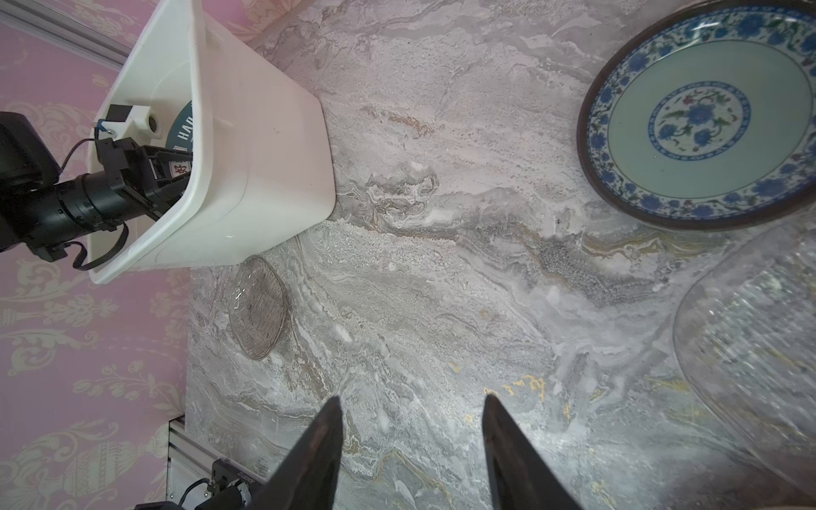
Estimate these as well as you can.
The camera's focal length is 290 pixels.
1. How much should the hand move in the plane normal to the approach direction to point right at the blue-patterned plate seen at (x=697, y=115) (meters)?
To line the gripper up with the blue-patterned plate seen at (x=697, y=115) in its own frame, it should move 0.214 meters to the right and 0.075 meters up.
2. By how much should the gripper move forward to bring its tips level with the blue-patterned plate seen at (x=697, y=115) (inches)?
Moving straight along its axis, the tool tip reaches the level of the blue-patterned plate seen at (x=697, y=115) after 6.5 inches.
